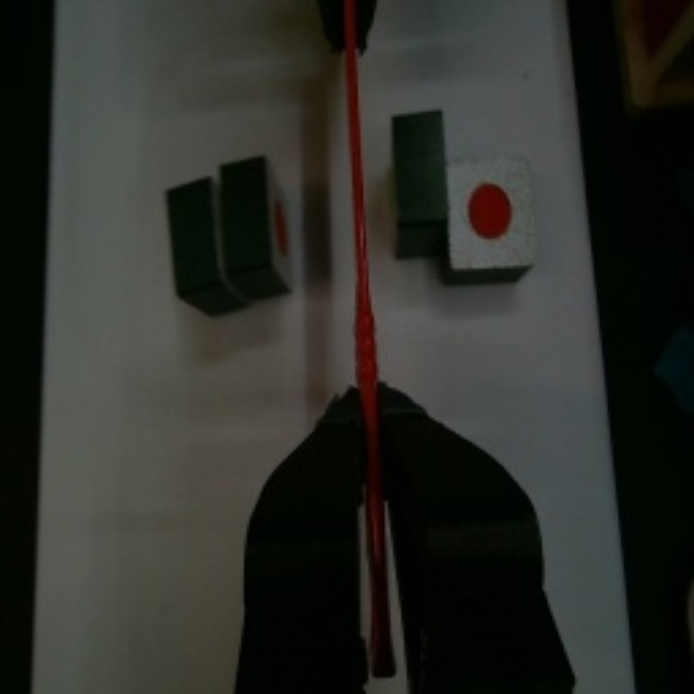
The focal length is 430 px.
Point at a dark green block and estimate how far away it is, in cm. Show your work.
Location: (426, 185)
Edge pixels: (397, 185), (446, 183)
Size in the image = sqrt((446 - 397)^2 + (185 - 183)^2) = 49 px
Actual size ≈ 2.1 cm
Depth = focal length * actual size / size in the image = 430 * 2.1 / 49 = 18.4 cm
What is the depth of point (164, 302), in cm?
23.0
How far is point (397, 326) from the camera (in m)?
0.215
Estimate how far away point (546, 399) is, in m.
0.203
